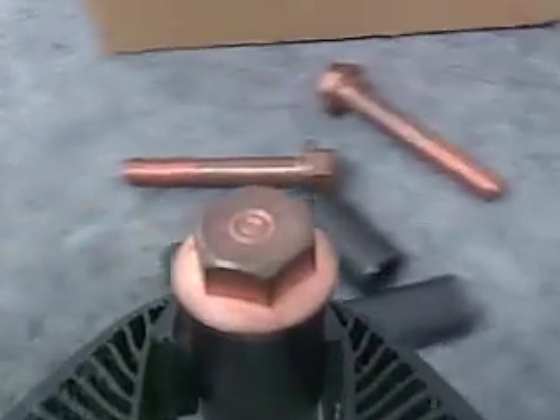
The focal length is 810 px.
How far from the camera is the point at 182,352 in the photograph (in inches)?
4.68

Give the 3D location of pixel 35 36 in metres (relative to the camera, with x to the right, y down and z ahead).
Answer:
(-0.103, -0.073, 0.340)

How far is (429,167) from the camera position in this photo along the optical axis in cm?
27.7

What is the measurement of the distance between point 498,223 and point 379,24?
0.092m

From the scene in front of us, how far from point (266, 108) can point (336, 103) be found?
29 millimetres

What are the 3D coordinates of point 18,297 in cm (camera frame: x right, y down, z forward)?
(-8.5, 2.8, 26.8)

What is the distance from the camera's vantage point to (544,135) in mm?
279

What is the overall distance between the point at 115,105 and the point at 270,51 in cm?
6.4

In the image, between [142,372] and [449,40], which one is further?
[449,40]

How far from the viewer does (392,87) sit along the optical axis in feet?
0.983

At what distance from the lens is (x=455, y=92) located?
0.295 meters

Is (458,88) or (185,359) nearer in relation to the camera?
(185,359)

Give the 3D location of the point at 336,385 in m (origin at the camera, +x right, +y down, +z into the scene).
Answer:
(0.008, 0.025, 0.119)

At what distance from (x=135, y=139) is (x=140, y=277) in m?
0.060

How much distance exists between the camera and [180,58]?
12.68 inches

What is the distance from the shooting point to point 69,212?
0.934 ft

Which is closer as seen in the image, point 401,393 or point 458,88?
point 401,393

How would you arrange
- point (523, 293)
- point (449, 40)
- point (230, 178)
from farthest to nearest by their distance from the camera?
point (449, 40) → point (230, 178) → point (523, 293)

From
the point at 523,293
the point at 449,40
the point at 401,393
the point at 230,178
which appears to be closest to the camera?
the point at 401,393

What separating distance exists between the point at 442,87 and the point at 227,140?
0.270 ft

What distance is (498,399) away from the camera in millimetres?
230

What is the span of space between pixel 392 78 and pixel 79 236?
0.418 feet

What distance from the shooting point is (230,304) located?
0.110 m
